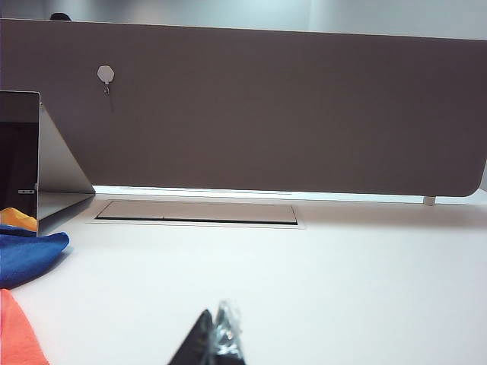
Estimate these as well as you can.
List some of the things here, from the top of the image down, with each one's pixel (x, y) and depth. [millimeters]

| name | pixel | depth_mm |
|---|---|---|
| white adhesive hook | [105, 74] | 666 |
| grey desk divider panel | [135, 105] | 687 |
| grey desk divider panel | [58, 184] | 679 |
| yellow cloth | [8, 216] | 562 |
| blue cloth | [24, 257] | 468 |
| orange-red cloth | [20, 345] | 316 |

